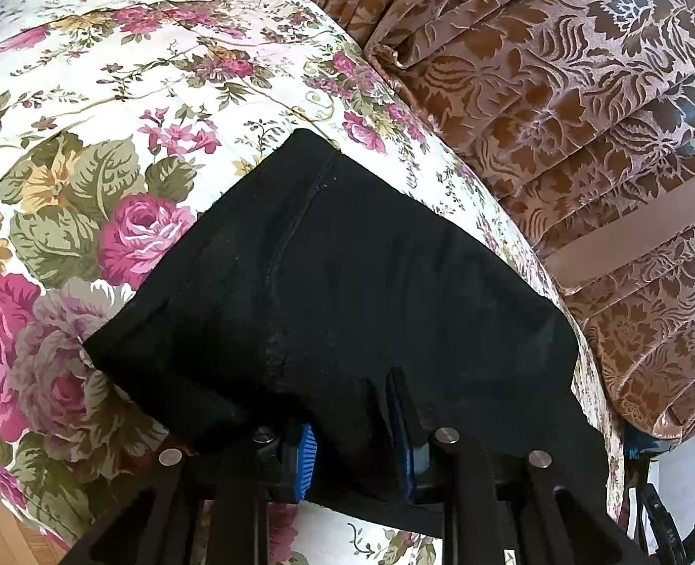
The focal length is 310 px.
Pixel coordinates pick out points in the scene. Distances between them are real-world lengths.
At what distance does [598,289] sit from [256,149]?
760 mm

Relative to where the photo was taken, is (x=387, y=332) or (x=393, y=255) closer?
(x=387, y=332)

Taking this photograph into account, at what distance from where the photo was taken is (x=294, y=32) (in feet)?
1.023

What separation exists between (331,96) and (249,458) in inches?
13.44

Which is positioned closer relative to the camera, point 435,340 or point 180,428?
point 180,428

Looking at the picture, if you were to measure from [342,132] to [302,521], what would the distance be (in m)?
0.300

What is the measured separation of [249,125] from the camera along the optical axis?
8.14 inches

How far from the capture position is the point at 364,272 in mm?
171

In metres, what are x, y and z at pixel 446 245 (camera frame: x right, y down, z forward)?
(0.072, -0.027, 0.216)

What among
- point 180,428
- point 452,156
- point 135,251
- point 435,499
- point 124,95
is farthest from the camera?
point 452,156

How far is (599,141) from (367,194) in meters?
0.485

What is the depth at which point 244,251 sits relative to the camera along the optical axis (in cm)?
13.9

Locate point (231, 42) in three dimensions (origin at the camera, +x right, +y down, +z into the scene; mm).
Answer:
(-121, -247, 232)

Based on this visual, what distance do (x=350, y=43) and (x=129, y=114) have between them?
15.56 inches

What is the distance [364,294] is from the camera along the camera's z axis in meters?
0.164

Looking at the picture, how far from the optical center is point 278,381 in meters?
0.120

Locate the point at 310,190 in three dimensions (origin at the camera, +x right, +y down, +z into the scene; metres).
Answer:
(-0.022, -0.054, 0.176)

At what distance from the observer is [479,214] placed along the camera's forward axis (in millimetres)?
399

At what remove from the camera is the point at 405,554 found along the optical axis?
0.124 m

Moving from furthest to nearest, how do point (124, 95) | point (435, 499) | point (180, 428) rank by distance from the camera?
1. point (124, 95)
2. point (180, 428)
3. point (435, 499)

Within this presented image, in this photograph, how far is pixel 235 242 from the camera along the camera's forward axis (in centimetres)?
13.9

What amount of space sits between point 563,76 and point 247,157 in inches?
18.21

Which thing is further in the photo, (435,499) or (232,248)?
(232,248)
